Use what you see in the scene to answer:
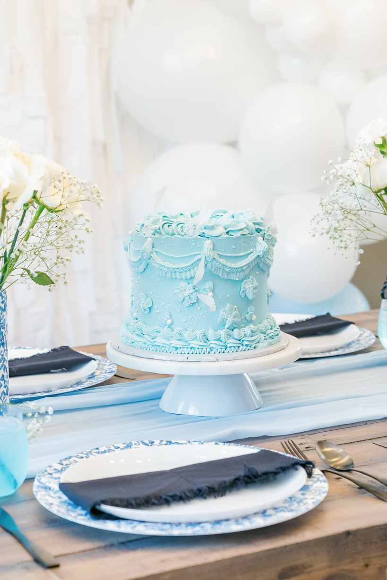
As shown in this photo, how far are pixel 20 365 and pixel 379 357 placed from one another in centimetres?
85

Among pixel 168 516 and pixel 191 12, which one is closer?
pixel 168 516

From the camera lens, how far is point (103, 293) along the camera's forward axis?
10.7 feet

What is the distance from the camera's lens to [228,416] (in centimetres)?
112

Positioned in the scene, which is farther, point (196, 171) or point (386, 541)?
point (196, 171)

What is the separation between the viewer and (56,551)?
0.63 meters

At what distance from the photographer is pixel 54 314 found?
313 centimetres

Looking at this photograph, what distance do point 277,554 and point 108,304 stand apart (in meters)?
2.70

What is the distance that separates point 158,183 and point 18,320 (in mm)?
1006

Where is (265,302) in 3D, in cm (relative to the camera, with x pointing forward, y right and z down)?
(125, 15, 3)

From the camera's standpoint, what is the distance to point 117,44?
3104 millimetres

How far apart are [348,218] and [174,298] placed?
448mm

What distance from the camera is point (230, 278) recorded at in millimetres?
1172

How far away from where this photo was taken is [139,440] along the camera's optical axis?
0.89 metres

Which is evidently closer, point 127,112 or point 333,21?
point 333,21

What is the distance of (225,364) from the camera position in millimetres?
1069

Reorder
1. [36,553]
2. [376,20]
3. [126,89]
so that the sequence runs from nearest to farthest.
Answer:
[36,553] → [376,20] → [126,89]

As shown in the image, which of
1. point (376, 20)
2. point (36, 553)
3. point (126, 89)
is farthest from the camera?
point (126, 89)

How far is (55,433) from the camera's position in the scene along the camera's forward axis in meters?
1.02

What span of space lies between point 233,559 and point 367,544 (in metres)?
0.17

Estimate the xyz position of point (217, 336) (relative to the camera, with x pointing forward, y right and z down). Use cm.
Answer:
(114, 5, 9)

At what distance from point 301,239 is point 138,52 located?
46.9 inches

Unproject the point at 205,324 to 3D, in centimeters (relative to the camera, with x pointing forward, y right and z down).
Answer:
(116, 2, 7)
